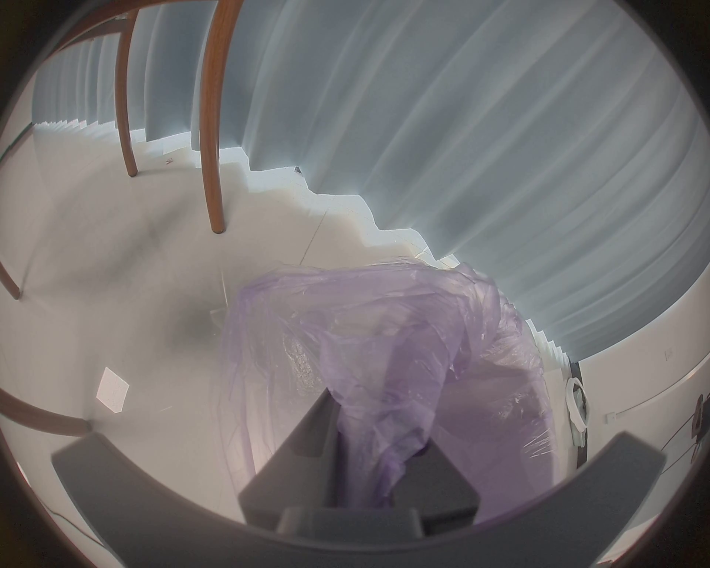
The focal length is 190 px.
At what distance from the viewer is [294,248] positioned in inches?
15.18

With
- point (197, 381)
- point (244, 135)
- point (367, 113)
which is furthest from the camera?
point (244, 135)

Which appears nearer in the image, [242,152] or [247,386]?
[247,386]

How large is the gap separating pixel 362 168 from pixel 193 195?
40.6cm

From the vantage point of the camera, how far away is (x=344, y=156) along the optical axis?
380mm

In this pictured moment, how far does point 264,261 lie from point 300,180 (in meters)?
0.298

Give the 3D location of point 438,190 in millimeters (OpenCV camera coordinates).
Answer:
(217, -247, 450)

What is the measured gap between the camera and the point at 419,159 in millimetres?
352

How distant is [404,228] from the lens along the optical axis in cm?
57.2

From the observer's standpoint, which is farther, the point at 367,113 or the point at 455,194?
the point at 455,194

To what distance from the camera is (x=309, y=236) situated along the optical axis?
420 millimetres

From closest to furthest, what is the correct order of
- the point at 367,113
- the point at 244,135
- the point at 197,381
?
1. the point at 197,381
2. the point at 367,113
3. the point at 244,135

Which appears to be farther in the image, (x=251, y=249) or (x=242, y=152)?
(x=242, y=152)

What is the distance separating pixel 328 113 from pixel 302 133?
10.1 centimetres

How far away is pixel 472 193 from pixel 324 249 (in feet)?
1.348

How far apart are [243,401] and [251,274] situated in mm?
208

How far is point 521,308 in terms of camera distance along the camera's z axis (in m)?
0.677

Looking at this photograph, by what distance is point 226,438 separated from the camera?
0.608 feet

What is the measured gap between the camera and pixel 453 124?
0.272 metres

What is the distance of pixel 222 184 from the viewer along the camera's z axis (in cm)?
37.2

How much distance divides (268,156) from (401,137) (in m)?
0.323

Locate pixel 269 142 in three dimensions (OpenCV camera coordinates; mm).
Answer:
(-203, -332, 363)

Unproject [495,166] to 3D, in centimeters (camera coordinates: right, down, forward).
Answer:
(34.6, -29.1, 36.5)
